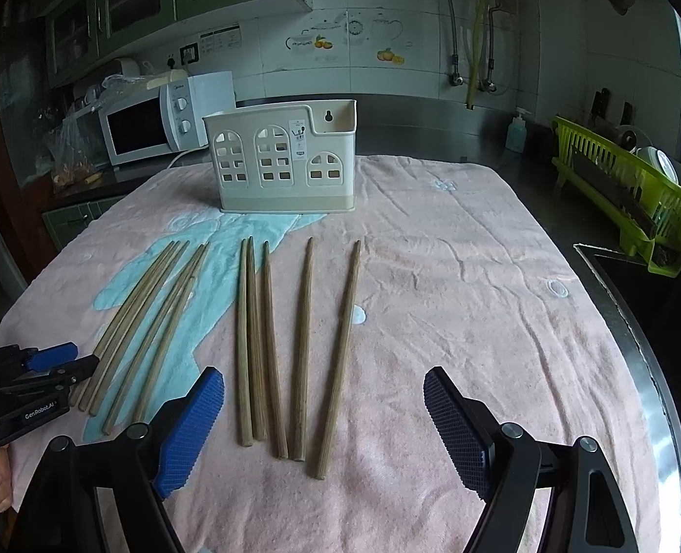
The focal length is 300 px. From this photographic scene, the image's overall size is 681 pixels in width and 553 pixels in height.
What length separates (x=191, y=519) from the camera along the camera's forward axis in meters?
0.12

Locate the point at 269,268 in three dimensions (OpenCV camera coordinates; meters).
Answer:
(-0.070, -0.008, 0.292)

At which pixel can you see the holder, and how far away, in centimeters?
[284, 170], 35.6 centimeters

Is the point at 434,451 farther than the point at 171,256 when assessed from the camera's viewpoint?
No

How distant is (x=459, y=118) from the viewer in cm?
96.9

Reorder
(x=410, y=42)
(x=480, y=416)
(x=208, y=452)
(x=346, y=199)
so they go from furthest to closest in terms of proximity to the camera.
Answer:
(x=410, y=42), (x=346, y=199), (x=208, y=452), (x=480, y=416)

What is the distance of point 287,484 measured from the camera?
0.14m

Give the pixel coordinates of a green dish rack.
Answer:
(630, 194)

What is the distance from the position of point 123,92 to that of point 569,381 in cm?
125.3

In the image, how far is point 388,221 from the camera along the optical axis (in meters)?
0.37

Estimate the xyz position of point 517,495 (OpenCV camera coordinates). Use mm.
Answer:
(41, 48, 46)

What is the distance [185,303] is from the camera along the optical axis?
0.26m

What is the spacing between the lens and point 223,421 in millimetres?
171

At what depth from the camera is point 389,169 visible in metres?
0.53

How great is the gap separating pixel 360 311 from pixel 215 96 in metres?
0.94

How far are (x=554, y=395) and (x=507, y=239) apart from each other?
0.22 m

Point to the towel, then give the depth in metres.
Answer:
[445, 301], 0.257 metres

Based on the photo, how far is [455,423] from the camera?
0.08 meters

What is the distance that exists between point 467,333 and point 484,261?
0.11 metres

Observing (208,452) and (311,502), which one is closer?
(311,502)
